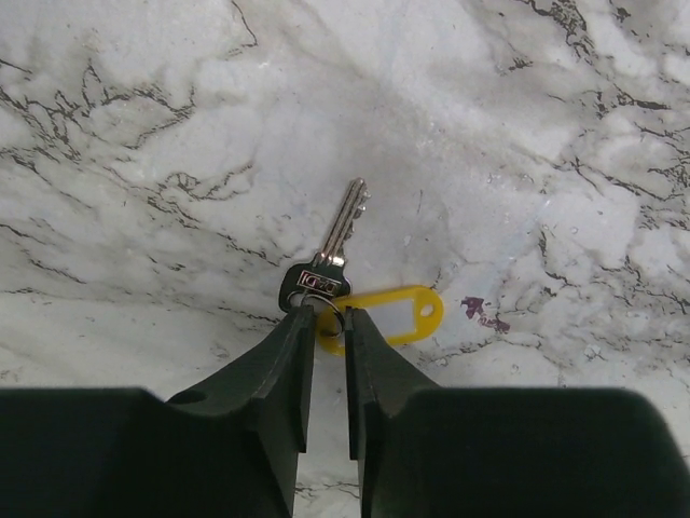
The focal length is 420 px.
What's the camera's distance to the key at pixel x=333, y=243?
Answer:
It's 148 mm away.
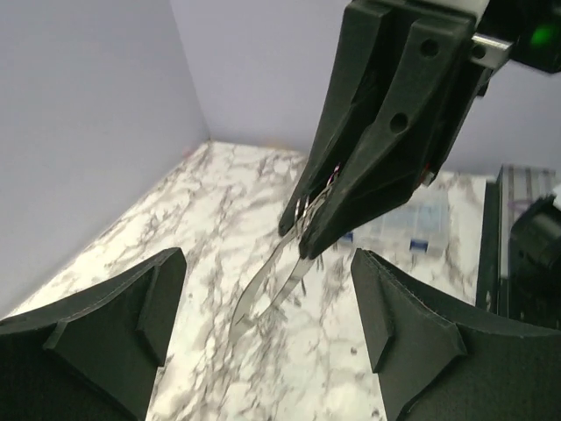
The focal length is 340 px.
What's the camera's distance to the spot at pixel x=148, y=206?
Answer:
It's 781 mm away.
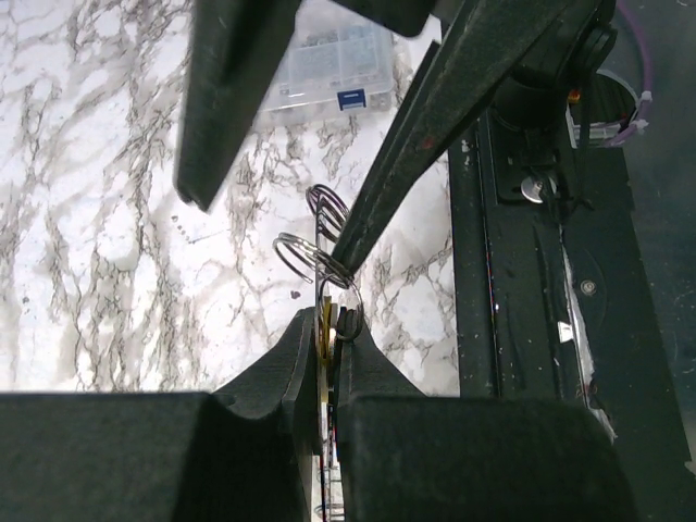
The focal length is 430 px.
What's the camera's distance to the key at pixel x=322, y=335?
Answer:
It's 121 mm away.
